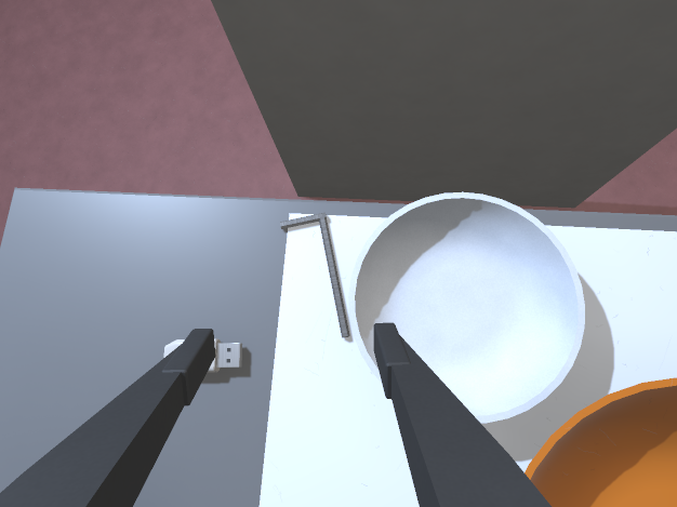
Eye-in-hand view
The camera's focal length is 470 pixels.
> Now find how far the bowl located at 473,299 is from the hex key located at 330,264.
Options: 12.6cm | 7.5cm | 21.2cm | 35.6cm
7.5cm
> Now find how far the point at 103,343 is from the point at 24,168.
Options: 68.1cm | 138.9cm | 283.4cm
138.9cm
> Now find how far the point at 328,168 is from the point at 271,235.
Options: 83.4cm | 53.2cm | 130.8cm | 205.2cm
83.4cm
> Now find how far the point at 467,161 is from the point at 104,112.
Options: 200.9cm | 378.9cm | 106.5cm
106.5cm
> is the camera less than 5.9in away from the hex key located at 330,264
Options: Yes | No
No
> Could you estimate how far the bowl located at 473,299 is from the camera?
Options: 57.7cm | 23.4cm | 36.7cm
23.4cm
